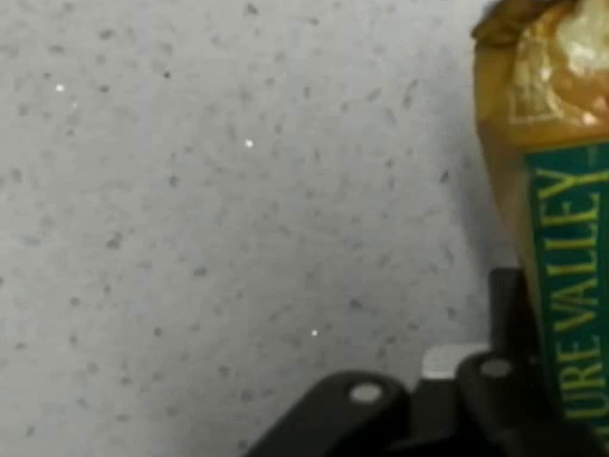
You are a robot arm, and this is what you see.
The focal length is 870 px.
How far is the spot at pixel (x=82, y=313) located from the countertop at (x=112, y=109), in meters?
0.049 m

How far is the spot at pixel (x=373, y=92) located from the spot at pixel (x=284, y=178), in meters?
0.028 m

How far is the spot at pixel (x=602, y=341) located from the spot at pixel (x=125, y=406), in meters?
0.128 m

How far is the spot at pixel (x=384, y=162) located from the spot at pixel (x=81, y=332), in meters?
0.082 m

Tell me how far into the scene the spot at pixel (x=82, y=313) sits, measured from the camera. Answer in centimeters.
21.7 cm

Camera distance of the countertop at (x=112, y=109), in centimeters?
20.4 cm

